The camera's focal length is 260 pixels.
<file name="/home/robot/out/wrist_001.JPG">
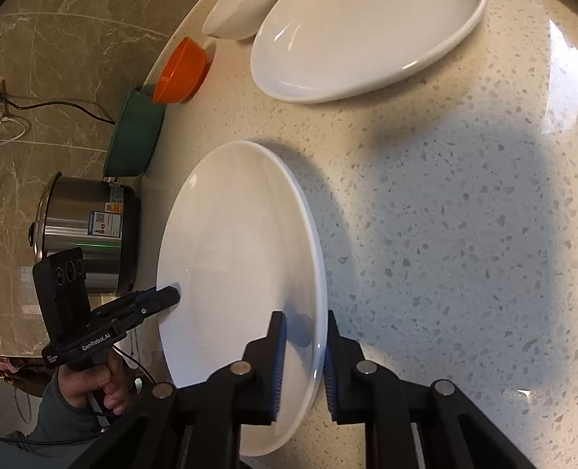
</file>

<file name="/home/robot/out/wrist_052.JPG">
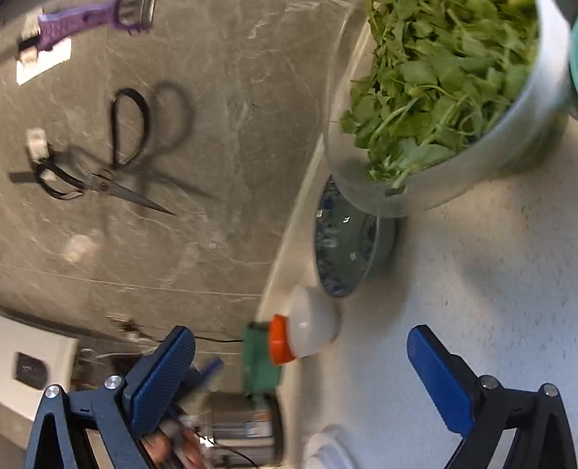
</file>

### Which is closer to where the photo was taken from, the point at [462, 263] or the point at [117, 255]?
the point at [462, 263]

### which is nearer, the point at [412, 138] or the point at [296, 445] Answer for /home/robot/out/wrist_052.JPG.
the point at [412, 138]

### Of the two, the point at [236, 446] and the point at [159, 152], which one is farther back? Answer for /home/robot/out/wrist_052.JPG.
the point at [236, 446]

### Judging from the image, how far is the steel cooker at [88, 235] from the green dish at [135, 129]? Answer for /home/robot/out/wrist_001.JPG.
20.5 centimeters

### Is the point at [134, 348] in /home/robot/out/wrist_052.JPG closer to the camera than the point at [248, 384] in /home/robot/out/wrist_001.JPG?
no

